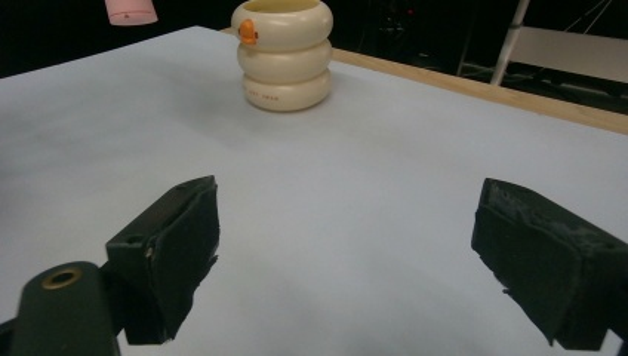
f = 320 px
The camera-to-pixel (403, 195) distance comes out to 24.8 cm.
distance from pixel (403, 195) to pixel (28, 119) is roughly 40.6 cm
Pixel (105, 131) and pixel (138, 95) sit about 8.3 cm from each other.
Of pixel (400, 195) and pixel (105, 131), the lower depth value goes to pixel (400, 195).
